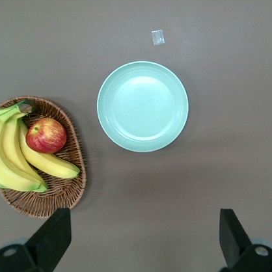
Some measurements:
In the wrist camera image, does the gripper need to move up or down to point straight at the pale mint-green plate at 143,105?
up

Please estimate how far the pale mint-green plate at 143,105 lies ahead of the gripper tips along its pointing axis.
40.8 cm

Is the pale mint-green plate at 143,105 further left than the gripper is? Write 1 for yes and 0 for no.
1

